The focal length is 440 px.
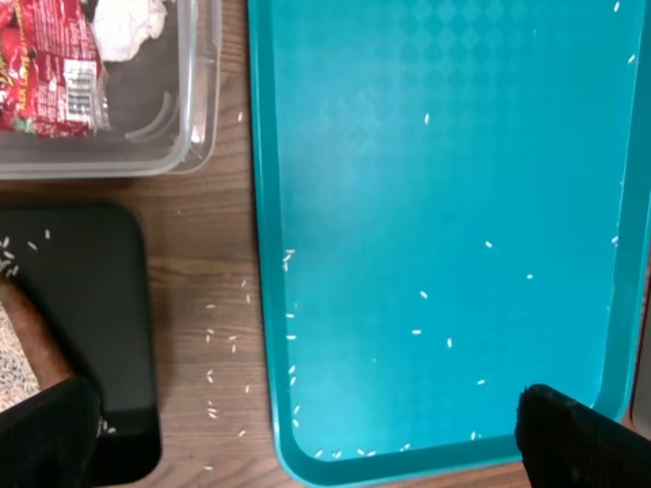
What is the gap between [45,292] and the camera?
28.5 centimetres

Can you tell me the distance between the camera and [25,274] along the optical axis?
0.918 feet

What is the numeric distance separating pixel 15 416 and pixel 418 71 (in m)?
0.300

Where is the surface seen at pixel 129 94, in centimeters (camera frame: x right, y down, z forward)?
(-12.2, -9.3, 26.9)

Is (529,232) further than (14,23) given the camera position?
Yes

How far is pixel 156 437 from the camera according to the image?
0.321 m

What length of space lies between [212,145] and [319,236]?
95 millimetres

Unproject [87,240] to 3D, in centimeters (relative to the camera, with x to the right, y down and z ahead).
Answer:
(-15.7, -0.2, 28.4)

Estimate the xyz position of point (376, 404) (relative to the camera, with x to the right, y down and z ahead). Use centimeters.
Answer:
(4.0, 12.8, 35.1)

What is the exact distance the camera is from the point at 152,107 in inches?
10.76

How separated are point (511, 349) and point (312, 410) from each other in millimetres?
170

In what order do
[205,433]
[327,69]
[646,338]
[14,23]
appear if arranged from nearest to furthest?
[14,23]
[327,69]
[205,433]
[646,338]

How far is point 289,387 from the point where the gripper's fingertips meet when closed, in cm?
25.0

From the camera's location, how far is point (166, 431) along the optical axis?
0.324 m

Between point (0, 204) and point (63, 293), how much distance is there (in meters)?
0.068

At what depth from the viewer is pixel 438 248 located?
1.097 ft

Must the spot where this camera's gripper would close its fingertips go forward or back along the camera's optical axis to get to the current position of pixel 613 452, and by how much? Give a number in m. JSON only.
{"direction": "back", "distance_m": 0.026}

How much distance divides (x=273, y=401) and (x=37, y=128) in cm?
23.6

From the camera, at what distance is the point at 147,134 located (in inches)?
10.87

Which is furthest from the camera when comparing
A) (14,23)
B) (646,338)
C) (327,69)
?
(646,338)

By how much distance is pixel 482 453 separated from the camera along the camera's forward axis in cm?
37.9

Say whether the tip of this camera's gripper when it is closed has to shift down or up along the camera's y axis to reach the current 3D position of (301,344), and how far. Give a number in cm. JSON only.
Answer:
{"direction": "down", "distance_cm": 4.1}

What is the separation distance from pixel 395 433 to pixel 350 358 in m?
0.080

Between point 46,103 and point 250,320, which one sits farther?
point 250,320

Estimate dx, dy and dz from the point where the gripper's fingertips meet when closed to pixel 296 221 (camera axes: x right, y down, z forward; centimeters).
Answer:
(-1.6, -5.0, 21.3)

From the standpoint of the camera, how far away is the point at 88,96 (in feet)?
0.805
